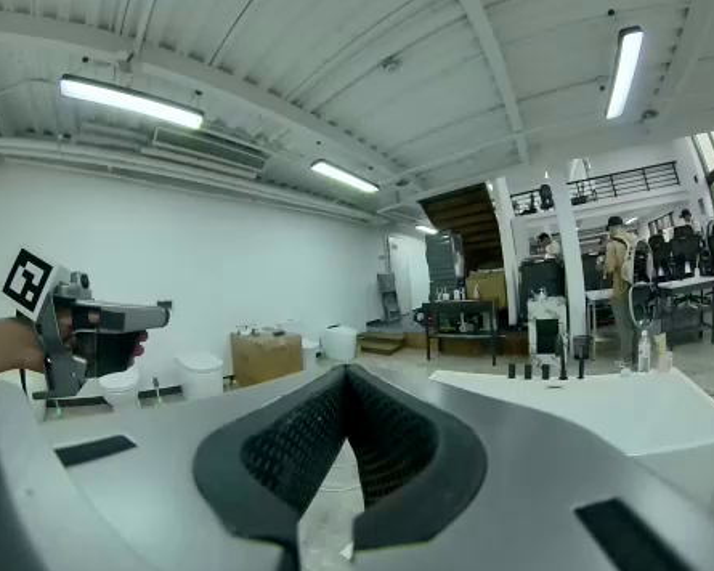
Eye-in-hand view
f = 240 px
nearest to cam (the point at (x=316, y=129)|the point at (x=185, y=180)) - The point at (x=316, y=129).
closer to viewer the point at (x=150, y=294) vs the point at (x=459, y=270) - The point at (x=150, y=294).
the point at (x=376, y=177) depth - 3.63 m.
nearest pick (the point at (x=273, y=311), the point at (x=156, y=72)) - The point at (x=156, y=72).
the point at (x=316, y=129) / the point at (x=150, y=294) distance - 2.65 m.
